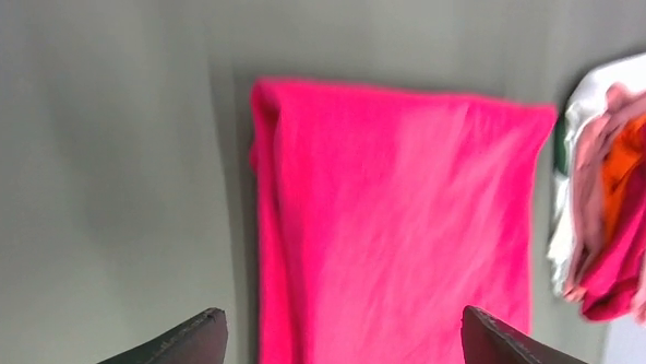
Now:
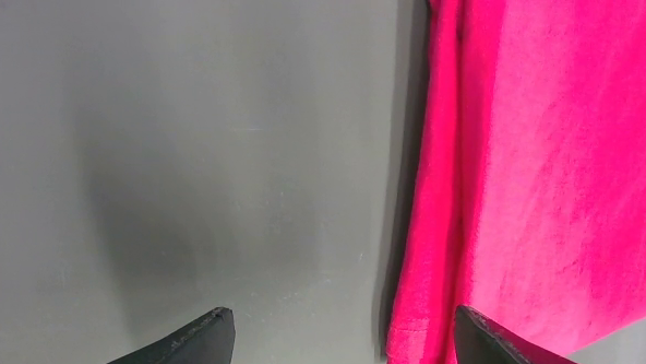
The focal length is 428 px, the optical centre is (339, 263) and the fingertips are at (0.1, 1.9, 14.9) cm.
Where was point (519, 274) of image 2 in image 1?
out of view
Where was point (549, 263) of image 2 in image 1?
[394, 354]
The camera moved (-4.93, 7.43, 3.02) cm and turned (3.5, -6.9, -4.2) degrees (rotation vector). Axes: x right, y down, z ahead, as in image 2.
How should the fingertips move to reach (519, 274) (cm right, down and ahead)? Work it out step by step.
In image 1: out of view, so can't triangulate
Estimated depth ≈ 21.1 cm
Right of the camera = (x - centre x) * depth / focal length = (519 - 339) * 21.1 / 428 = 8.9 cm
Down from the camera = (y - centre y) * depth / focal length = (274 - 263) * 21.1 / 428 = 0.5 cm
From the fingertips = (right, down, depth) - fingertips = (8.9, 0.5, 21.1) - (0.1, 1.9, 14.9) = (8.8, -1.4, 6.2) cm
Is that point where the fingertips would close? no
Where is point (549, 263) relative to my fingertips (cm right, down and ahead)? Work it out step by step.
In image 1: (394, 354)
Lens distortion: small
Corrected for the turn = (394, 354) rotated by (-3.5, 6.9, 4.2) degrees = (441, 390)
Shift in y = 390 - 263 = 127 px
Pixels from centre = 390 - 263 = 127 px
Depth = (focal length * move down - pixels from centre * move ahead) / shift = (428 * 7.43 - 127 * 3.02) / 127 = (3180.04 - 383.54) / 127 = 2796.5 / 127 = 22.0 cm
Right of the camera = (x - centre x) * depth / focal length = (549 - 339) * 22.0 / 428 = 10.8 cm
Down from the camera = (y - centre y) * depth / focal length = (263 - 263) * 22.0 / 428 = 0.0 cm
From the fingertips = (right, down, depth) - fingertips = (10.8, 0.0, 22.0) - (0.1, 1.9, 14.9) = (10.7, -1.9, 7.1) cm
Is that point where the fingertips would close? no
